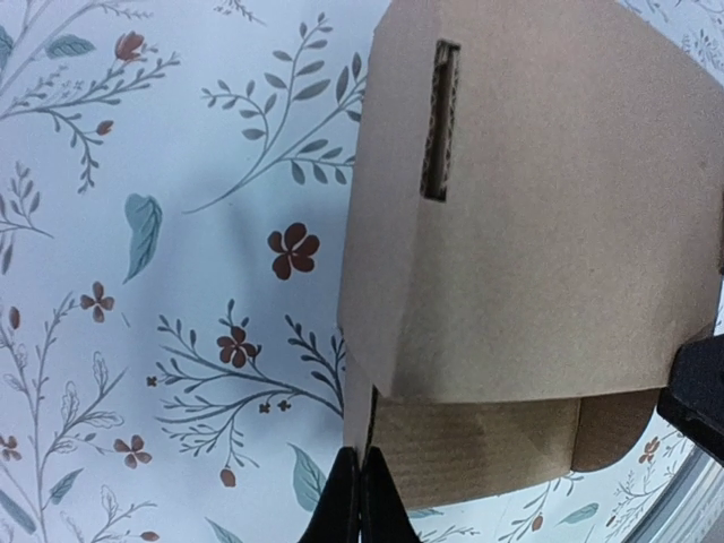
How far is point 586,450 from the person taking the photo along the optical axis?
124 millimetres

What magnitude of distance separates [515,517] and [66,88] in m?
0.26

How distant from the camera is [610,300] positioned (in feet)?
0.24

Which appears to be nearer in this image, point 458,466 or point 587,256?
point 587,256

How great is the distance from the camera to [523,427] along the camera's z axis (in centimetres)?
12.1

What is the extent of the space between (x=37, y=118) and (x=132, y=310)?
79mm

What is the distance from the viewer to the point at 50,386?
103 mm

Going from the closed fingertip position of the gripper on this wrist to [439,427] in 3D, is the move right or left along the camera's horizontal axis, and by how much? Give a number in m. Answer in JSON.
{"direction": "right", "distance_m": 0.025}

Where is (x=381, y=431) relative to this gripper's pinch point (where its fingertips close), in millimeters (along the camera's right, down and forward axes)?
(6, -3, 16)

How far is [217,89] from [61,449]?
0.14 metres

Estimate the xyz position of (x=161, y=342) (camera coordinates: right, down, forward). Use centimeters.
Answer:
(-6.4, 2.5, 11.2)

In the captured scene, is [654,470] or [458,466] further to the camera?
[654,470]

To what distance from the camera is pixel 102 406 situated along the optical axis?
0.354ft

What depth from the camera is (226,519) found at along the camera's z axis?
0.12 metres

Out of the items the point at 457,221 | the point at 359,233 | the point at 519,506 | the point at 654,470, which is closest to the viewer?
the point at 457,221

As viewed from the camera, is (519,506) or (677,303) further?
(519,506)

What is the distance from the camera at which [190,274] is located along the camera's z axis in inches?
4.44

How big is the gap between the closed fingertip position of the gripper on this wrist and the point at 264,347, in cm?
4.8

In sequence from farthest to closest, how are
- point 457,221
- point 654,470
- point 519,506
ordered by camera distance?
point 654,470, point 519,506, point 457,221

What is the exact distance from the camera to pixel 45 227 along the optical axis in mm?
101

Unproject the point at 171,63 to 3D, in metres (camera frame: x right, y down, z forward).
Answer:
(-0.063, -0.067, 0.106)

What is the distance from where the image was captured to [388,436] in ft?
0.36

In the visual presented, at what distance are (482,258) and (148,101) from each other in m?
0.11

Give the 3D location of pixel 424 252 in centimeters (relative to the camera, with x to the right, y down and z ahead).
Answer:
(1.0, -0.2, 6.0)

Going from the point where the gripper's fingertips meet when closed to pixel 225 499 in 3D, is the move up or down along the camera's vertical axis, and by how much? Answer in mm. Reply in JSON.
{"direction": "down", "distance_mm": 33}

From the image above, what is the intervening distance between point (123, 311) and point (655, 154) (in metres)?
0.16

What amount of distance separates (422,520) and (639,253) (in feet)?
0.43
